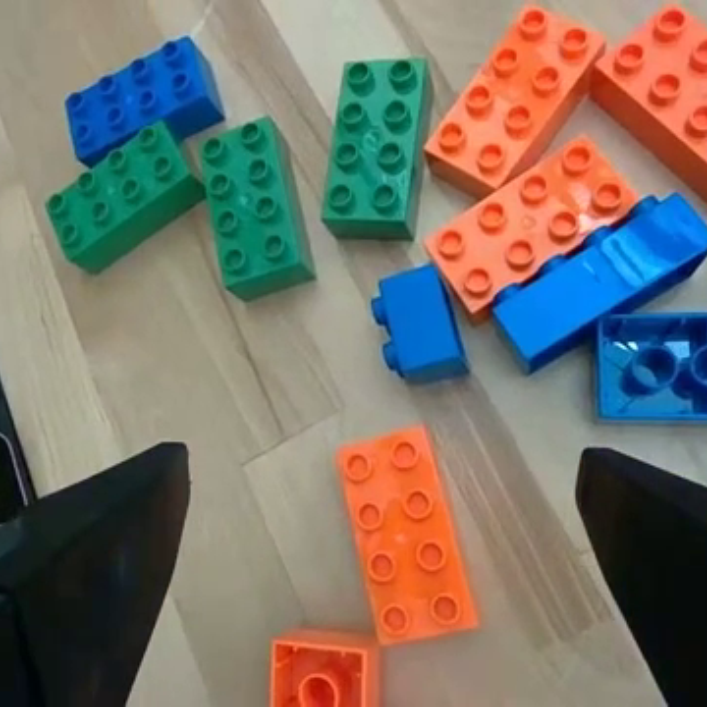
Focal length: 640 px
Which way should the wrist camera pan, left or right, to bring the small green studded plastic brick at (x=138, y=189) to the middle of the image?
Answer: left
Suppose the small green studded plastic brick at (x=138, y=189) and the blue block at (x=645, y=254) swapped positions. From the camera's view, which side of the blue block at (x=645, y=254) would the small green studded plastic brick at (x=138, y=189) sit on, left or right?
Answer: right
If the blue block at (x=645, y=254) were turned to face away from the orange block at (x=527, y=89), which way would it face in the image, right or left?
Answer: right
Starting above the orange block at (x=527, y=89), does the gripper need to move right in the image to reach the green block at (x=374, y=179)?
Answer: no
